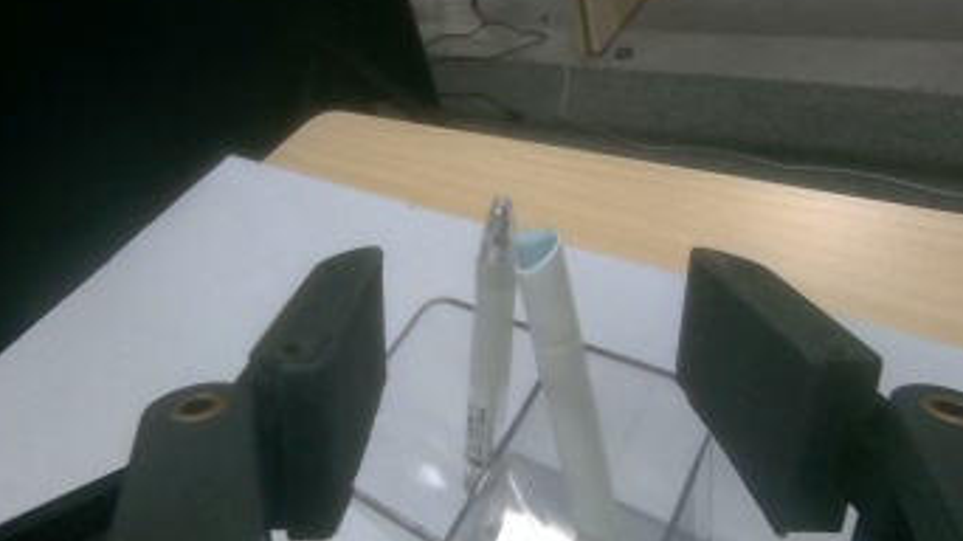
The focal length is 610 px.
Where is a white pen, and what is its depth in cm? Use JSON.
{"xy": [496, 263], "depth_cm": 15.4}
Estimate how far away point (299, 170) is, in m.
0.488
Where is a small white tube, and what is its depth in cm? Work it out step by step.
Pixel: (542, 274)
Opposite edges: (550, 416), (594, 406)
Span in the image = sqrt((594 - 550)^2 + (416 - 406)^2) = 45 px
Actual span ≈ 1.1 cm
Distance = focal length * actual span / span in the image = 610 * 1.1 / 45 = 14.9 cm
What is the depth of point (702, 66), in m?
1.602
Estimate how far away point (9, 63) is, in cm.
92.6
